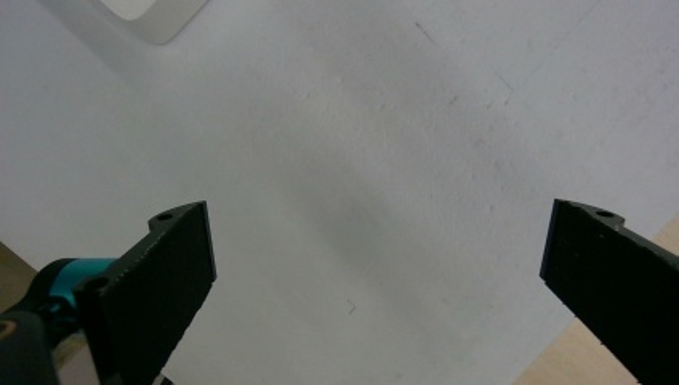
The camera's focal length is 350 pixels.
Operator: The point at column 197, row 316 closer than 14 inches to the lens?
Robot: yep
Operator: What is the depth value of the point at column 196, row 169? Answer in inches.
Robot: approximately 7.3 inches
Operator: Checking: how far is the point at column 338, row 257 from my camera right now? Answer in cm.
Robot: approximately 19.2 centimeters
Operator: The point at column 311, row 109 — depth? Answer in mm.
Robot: approximately 186 millimeters
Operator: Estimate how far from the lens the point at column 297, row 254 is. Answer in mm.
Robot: approximately 191 millimeters
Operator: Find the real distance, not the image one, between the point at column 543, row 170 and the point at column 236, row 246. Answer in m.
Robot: approximately 0.176 meters
